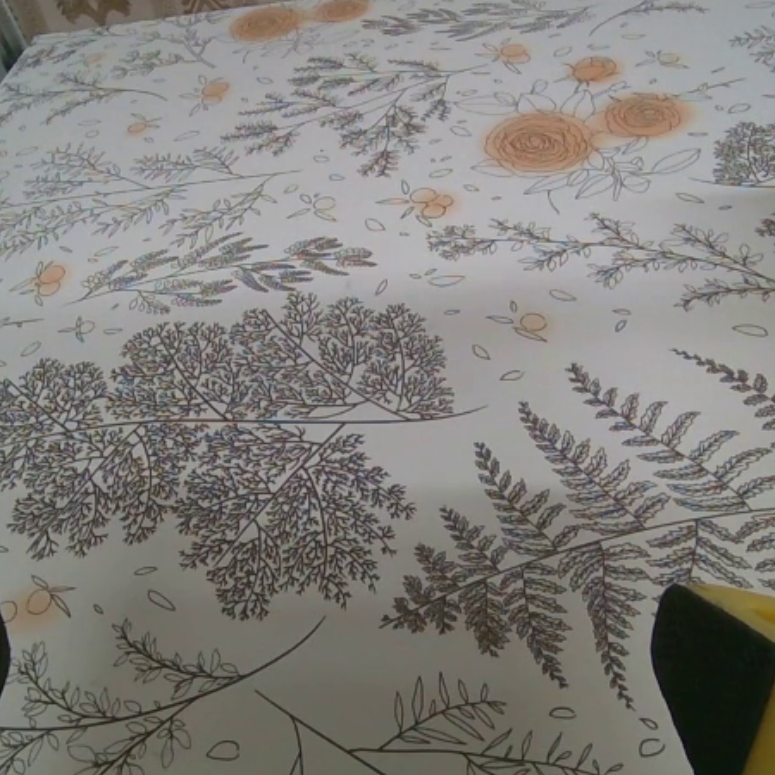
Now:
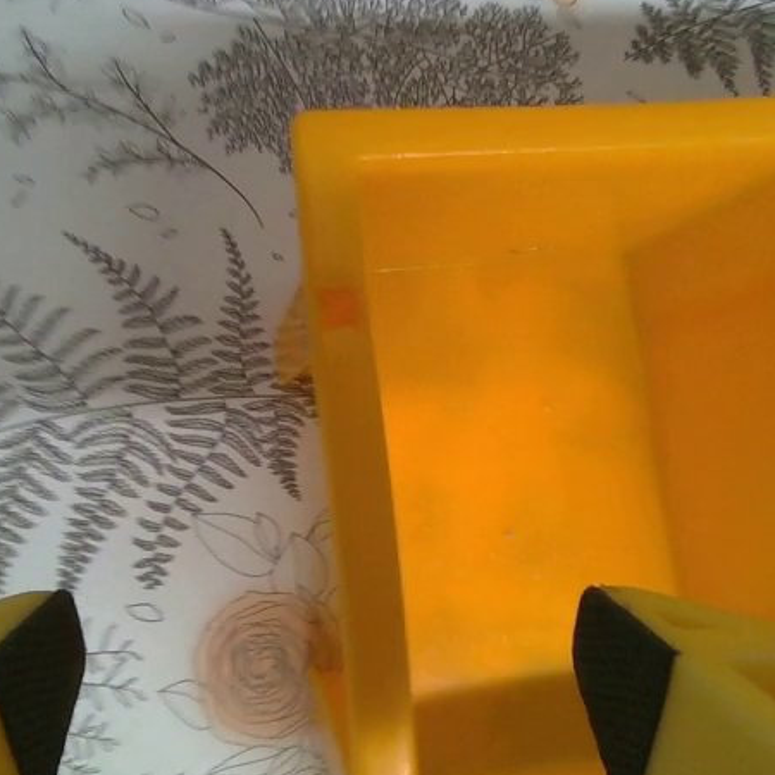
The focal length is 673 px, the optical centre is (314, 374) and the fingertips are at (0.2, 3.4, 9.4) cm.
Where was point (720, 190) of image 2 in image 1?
out of view
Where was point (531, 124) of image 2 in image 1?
out of view
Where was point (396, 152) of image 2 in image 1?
out of view
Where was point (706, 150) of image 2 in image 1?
out of view
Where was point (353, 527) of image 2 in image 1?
out of view
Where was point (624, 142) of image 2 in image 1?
out of view
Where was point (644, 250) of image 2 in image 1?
out of view
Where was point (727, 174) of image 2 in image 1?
out of view
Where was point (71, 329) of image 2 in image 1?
[706, 431]
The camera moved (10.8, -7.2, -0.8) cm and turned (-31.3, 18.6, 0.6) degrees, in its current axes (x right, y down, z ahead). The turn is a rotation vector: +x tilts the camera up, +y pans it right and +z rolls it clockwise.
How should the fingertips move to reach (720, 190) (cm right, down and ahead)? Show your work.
In image 1: out of view, so can't triangulate
Depth ≈ 15.2 cm
Right of the camera = (x - centre x) · depth / focal length = (720 - 314) · 15.2 / 673 = 9.2 cm
Down from the camera = (y - centre y) · depth / focal length = (190 - 374) · 15.2 / 673 = -4.2 cm
From the fingertips = (right, down, depth) - fingertips = (9.2, -4.2, 15.2) - (0.2, 3.4, 9.4) = (9.0, -7.6, 5.8) cm
Would closing now pinch that exact spot? no
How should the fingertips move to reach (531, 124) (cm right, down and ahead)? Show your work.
In image 1: out of view, so can't triangulate
Depth ≈ 13.0 cm
Right of the camera = (x - centre x) · depth / focal length = (531 - 314) · 13.0 / 673 = 4.2 cm
Down from the camera = (y - centre y) · depth / focal length = (124 - 374) · 13.0 / 673 = -4.8 cm
From the fingertips = (right, down, depth) - fingertips = (4.2, -4.8, 13.0) - (0.2, 3.4, 9.4) = (4.0, -8.2, 3.6) cm
Would closing now pinch that exact spot? no
